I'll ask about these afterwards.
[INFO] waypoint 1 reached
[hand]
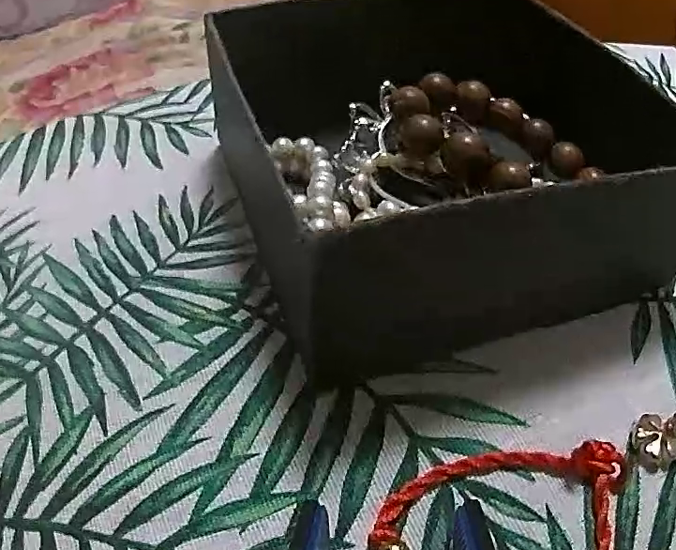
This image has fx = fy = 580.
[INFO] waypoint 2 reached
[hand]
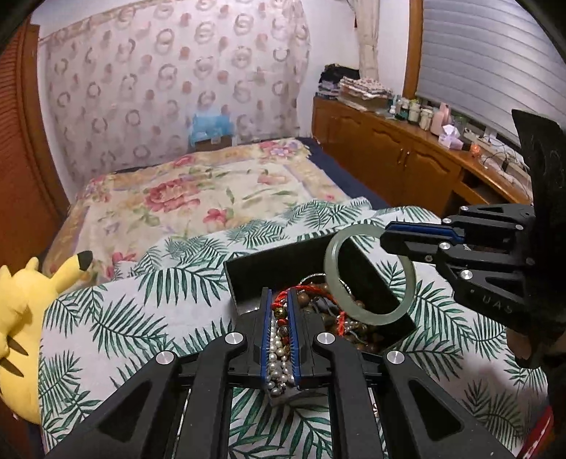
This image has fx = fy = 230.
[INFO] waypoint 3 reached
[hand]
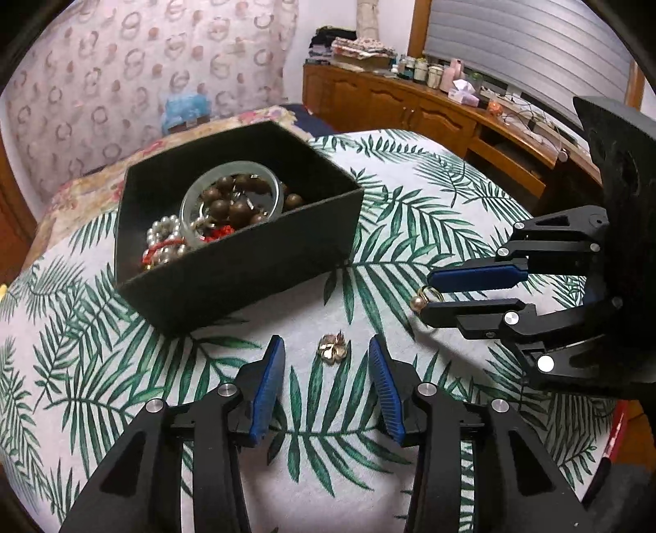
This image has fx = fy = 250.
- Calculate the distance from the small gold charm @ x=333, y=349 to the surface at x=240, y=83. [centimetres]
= 206.1
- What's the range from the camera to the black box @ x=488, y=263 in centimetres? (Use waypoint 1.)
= 13.1
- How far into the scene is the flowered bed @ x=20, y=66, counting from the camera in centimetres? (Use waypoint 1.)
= 99.7
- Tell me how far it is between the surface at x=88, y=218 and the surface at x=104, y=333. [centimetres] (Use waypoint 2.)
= 86.1
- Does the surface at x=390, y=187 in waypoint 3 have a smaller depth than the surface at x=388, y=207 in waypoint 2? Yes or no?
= yes
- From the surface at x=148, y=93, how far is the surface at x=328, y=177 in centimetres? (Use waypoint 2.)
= 154.4
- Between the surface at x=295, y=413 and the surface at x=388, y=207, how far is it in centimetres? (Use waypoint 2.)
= 91.1
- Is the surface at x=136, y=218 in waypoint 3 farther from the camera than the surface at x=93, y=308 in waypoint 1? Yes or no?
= no
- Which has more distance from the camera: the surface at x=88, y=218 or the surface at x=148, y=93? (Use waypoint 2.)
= surface at x=148, y=93
